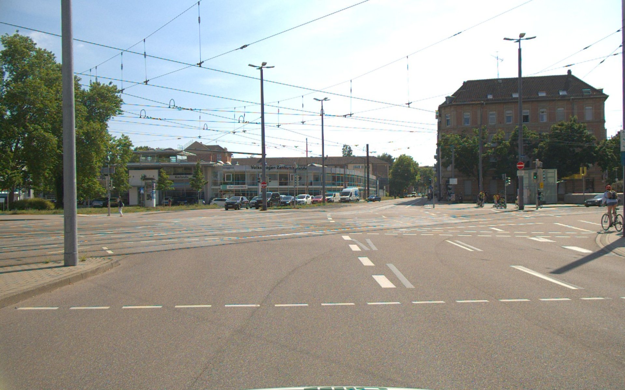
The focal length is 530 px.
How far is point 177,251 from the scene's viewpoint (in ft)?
47.9

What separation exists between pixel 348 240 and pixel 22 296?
11497mm

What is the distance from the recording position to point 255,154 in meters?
52.3

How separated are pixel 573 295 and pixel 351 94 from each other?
822 inches

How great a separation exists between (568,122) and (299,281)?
245ft

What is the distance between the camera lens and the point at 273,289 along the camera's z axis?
9.14 m

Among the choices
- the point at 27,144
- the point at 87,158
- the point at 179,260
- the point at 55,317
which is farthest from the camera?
the point at 87,158

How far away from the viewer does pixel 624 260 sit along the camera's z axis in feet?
43.3

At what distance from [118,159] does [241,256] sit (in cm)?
6370

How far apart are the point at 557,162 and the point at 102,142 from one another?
6258 cm

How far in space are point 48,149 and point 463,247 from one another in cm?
5441

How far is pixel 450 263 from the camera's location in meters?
12.5

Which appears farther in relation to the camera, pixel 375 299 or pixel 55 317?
pixel 375 299

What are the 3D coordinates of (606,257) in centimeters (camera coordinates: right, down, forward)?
(754, 164, 1373)

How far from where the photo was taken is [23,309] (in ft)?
23.7

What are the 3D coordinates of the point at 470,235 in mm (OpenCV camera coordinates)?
(5776, 1576, 19887)

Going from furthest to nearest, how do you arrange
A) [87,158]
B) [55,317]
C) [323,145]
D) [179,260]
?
[323,145]
[87,158]
[179,260]
[55,317]

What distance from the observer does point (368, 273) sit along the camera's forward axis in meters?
10.8

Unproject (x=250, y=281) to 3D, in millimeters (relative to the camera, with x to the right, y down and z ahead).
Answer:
(-1242, 1590, 9753)

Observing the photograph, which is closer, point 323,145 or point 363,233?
point 363,233

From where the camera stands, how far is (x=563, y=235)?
1988 centimetres

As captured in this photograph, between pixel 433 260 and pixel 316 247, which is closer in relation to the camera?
pixel 433 260

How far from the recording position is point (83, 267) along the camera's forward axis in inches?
414
